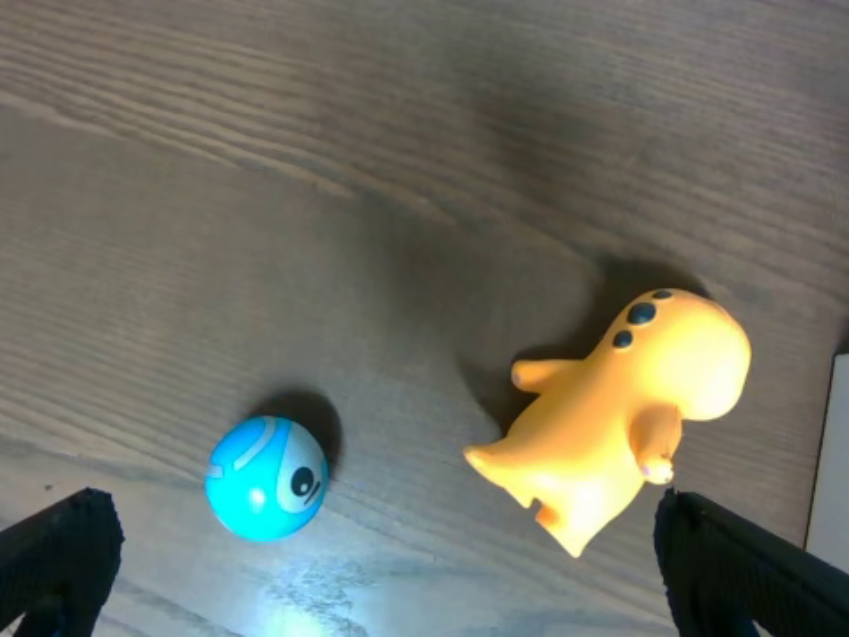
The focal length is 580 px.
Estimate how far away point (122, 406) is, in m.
0.327
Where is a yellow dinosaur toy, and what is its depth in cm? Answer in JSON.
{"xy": [591, 441], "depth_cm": 25.6}
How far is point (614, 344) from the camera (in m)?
0.272
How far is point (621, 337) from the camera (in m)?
0.271
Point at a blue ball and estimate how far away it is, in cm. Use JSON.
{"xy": [267, 468], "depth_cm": 26.1}
